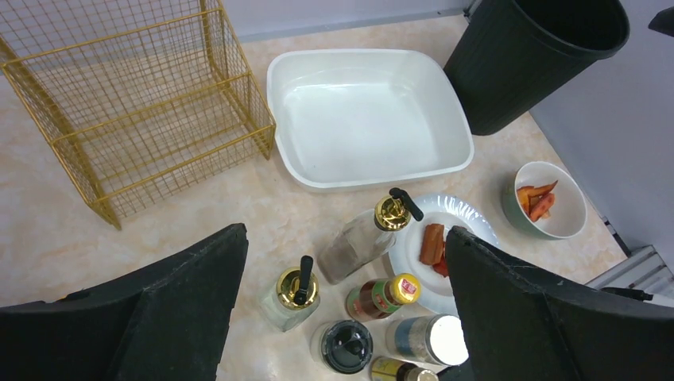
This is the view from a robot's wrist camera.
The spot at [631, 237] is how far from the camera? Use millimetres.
763mm
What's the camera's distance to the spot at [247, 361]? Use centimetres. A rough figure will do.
48cm
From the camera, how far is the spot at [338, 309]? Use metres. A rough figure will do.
0.54m
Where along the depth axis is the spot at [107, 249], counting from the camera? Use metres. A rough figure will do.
0.49m
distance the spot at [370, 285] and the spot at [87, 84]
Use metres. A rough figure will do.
0.58m
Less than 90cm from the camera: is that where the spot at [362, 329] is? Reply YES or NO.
YES
